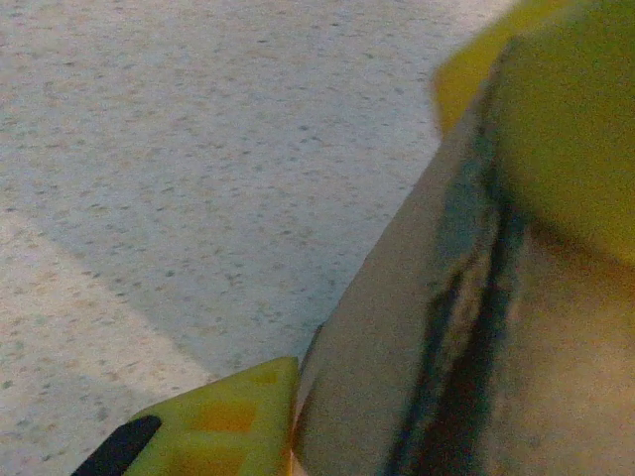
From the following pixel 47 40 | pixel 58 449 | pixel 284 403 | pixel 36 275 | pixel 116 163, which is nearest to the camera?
pixel 284 403

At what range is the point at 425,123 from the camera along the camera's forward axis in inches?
9.53

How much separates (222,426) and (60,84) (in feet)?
0.71

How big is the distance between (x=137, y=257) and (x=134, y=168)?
49 mm

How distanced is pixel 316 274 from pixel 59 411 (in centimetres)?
12.1

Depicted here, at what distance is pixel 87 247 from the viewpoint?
6.98 inches

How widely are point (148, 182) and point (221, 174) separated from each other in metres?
0.04

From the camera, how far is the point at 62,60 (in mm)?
212

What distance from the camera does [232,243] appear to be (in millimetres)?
190

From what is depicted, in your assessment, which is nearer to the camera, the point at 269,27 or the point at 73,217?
the point at 73,217

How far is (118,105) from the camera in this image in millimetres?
208

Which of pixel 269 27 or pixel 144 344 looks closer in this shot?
pixel 144 344

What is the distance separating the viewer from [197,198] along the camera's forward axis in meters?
0.20

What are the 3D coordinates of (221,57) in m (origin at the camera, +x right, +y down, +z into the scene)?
(-0.058, -0.110, 0.233)

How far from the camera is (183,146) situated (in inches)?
8.10

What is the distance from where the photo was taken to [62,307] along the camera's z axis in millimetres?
166

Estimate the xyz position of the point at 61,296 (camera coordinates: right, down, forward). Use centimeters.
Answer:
(-11.2, 2.6, 16.8)

